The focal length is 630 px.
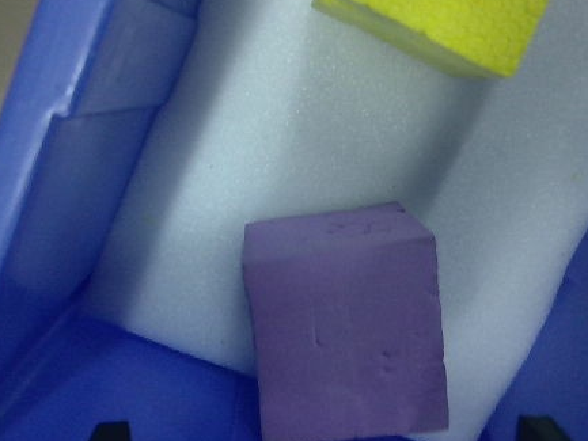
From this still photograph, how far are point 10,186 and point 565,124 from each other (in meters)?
0.197

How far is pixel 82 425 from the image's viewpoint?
193mm

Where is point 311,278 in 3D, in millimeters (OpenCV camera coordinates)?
(5, 17, 187)

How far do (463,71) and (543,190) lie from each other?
0.068 metres

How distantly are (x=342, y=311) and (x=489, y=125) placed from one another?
3.96 inches

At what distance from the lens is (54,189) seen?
154mm

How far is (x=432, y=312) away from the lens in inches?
7.37

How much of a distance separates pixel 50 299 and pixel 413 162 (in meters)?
0.139

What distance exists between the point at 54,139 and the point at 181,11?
0.080 m

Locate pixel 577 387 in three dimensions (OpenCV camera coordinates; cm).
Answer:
(9.8, 5.8, 22.2)

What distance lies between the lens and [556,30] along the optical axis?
23.2 centimetres

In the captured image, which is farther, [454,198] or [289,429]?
[454,198]

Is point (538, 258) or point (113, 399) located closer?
point (113, 399)

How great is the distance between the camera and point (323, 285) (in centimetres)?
18.8

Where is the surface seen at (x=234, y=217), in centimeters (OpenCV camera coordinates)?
(-2.3, -0.1, 24.3)

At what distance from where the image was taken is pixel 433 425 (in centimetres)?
19.3

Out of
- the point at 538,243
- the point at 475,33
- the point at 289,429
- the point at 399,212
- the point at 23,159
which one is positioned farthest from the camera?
the point at 538,243

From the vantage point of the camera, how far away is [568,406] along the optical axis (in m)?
0.223

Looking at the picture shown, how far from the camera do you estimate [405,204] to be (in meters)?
0.245

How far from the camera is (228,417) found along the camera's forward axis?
0.754 ft

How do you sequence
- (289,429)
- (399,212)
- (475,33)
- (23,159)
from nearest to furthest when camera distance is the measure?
(23,159)
(475,33)
(289,429)
(399,212)

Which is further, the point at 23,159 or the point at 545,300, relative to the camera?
the point at 545,300

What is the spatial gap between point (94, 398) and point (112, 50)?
120 mm
